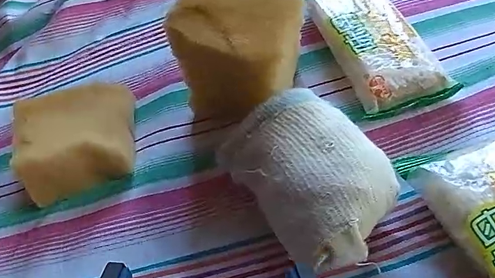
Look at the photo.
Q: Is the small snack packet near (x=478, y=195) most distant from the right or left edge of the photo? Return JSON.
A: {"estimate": "left"}
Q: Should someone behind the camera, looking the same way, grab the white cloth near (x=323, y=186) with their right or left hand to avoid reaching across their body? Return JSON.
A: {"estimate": "right"}
